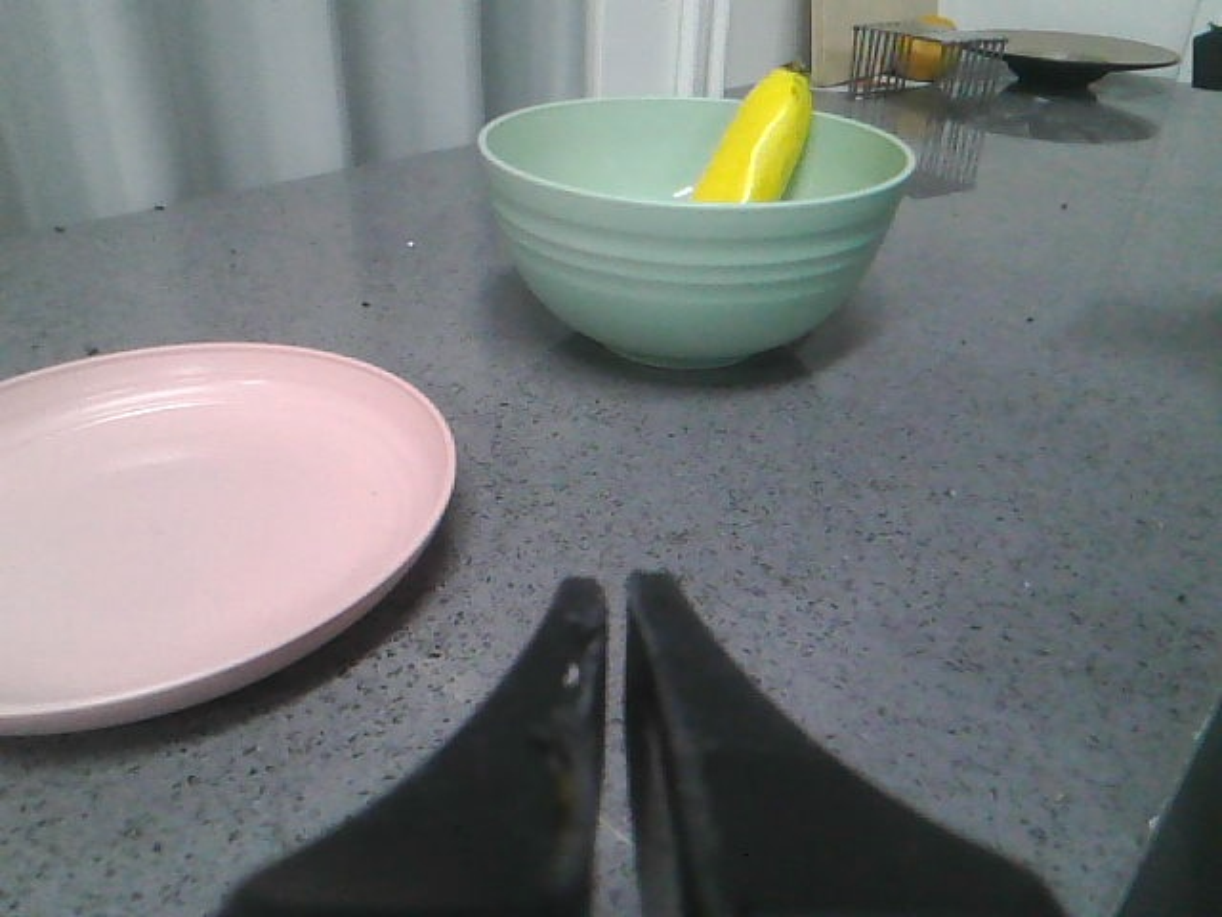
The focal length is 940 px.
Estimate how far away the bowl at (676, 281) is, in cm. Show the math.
Actual span ≈ 16.2 cm
Edges: (503, 233), (884, 233)
Span in the image = 884 − 503 = 381 px
Depth = focal length × actual span ÷ span in the image = 940 × 16.2 ÷ 381 = 40.0 cm
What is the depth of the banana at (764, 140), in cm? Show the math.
Actual span ≈ 3.8 cm
Edges: (732, 123), (797, 158)
Span in the image = √((797 − 732)² + (158 − 123)²) = 74 px
Depth = focal length × actual span ÷ span in the image = 940 × 3.8 ÷ 74 = 48.3 cm
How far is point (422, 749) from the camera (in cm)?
25.3
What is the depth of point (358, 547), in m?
0.32
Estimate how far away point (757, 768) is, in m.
0.07
